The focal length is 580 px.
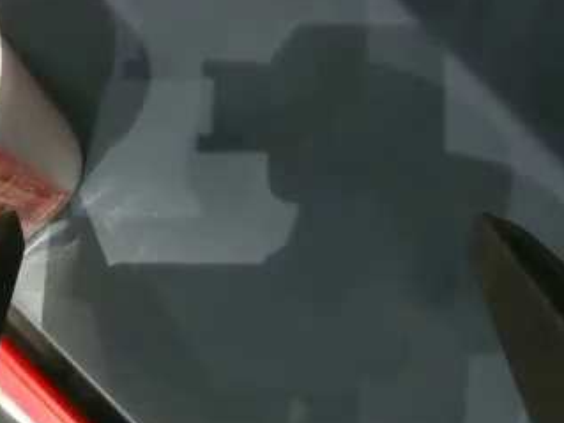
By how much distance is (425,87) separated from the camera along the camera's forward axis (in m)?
0.178

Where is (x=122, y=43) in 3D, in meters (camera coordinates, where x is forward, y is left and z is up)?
(0.166, 0.046, 0.048)

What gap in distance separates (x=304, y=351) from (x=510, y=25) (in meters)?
0.112

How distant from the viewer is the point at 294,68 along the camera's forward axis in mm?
173

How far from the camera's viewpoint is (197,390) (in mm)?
157

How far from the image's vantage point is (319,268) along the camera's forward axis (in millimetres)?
167

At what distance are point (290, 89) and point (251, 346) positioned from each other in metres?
0.074

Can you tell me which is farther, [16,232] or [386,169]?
[386,169]

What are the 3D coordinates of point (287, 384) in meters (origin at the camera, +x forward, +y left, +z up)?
(0.161, -0.001, -0.048)

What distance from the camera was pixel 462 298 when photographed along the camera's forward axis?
0.565ft

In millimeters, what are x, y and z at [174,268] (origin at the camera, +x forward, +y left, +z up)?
(160, 30, -16)

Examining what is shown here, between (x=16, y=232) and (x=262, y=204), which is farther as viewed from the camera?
(x=262, y=204)

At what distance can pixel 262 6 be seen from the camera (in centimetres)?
17.4

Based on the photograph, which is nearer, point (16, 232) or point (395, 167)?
point (16, 232)

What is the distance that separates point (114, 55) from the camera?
0.165m

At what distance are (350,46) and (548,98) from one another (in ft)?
0.195

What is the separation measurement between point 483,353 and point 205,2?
0.419ft

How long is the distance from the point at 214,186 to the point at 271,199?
0.016 meters

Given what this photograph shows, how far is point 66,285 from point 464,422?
0.118m

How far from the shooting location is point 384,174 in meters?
0.173

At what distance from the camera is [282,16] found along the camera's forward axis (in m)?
0.175
